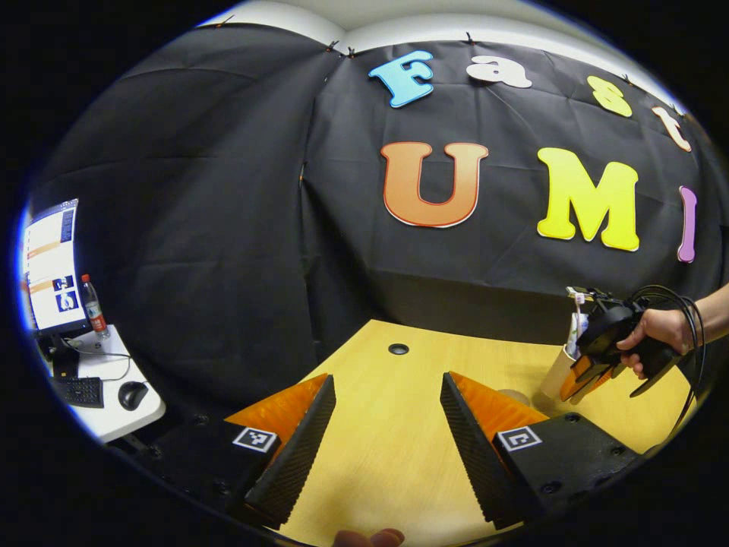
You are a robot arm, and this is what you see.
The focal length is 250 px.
<question>What depth does the camera see the pale wooden tabletop seen at x=380, y=441 at in centimetres?</question>
<answer>30.8</answer>
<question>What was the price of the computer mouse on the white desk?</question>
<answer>The photo cannot show that.</answer>
<question>Point x=202, y=352 closer than 100 cm to the lens? (Y/N)</question>
<answer>Y</answer>
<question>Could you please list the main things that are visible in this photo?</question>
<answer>In view are colourful letters on a black curtain, a wooden table, a monitor, a keyboard, a mouse, a bottle with a red cap, a cup-like container, a gripper, and a hand holding a black and orange device.</answer>
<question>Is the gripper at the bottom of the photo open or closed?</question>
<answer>The gripper is open.</answer>
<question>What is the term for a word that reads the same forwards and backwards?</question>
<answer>A palindrome.</answer>
